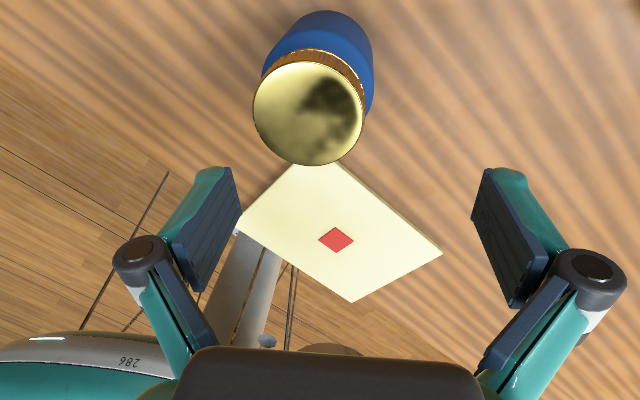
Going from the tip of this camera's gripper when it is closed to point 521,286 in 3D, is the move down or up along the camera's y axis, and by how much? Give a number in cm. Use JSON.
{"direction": "down", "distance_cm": 2.8}

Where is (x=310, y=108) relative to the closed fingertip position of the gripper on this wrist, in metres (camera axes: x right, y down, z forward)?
(-0.017, -0.036, 0.010)

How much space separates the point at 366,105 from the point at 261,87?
5.7 cm

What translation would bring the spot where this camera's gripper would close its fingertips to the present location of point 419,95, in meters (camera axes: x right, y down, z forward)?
(0.055, -0.067, 0.090)

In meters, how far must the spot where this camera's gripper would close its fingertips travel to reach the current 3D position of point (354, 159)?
0.13

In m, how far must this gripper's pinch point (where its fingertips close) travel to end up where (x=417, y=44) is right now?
0.13

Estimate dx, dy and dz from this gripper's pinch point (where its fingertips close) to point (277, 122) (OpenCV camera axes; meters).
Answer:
(-0.032, -0.032, 0.016)

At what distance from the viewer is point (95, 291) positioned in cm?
196.4

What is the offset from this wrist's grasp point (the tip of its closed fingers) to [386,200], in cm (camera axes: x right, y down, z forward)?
(4.4, 0.4, 14.9)

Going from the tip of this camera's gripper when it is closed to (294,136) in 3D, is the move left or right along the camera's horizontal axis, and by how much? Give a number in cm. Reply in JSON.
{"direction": "left", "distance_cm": 2.5}

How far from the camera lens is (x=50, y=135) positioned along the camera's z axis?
4.258 ft

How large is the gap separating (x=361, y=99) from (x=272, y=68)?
4.0 cm

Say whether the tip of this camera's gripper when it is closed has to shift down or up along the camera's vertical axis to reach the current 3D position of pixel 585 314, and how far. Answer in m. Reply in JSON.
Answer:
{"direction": "down", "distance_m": 0.032}

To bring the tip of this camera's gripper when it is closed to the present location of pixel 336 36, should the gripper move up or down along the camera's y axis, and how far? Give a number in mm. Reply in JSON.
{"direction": "up", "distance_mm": 73}

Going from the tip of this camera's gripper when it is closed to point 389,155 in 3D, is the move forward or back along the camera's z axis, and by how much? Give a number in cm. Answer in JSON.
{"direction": "forward", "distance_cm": 12.1}

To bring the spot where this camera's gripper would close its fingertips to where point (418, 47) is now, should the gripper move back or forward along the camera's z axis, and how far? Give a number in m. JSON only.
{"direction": "forward", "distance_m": 0.072}

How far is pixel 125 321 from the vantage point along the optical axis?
2147 millimetres

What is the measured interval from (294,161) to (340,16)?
0.09m

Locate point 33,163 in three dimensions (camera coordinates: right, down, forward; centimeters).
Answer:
(-120.3, -15.3, 139.8)

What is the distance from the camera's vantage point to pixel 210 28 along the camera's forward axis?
0.21m
